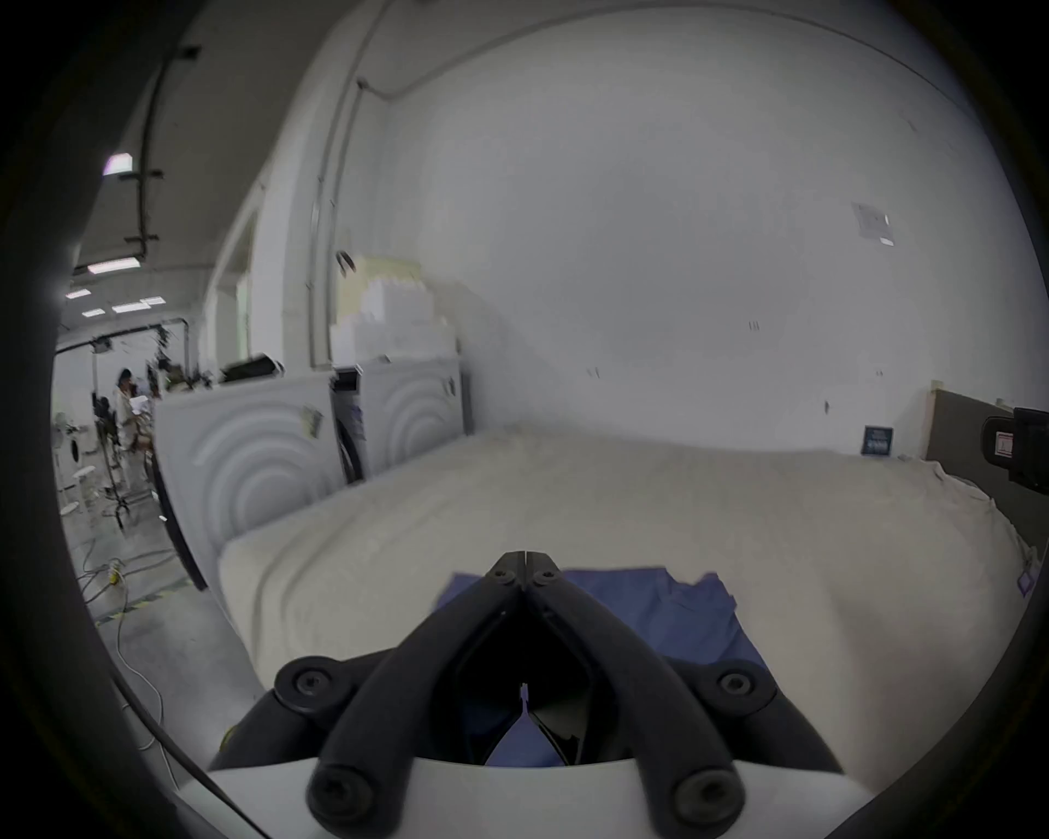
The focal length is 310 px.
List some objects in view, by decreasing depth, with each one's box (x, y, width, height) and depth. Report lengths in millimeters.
1. white washing machine: [332, 358, 131, 120]; 1051 mm
2. white foam block: [361, 277, 73, 47]; 1041 mm
3. white foam block: [330, 318, 127, 49]; 915 mm
4. blue cloth garment: [435, 568, 330, 199]; 308 mm

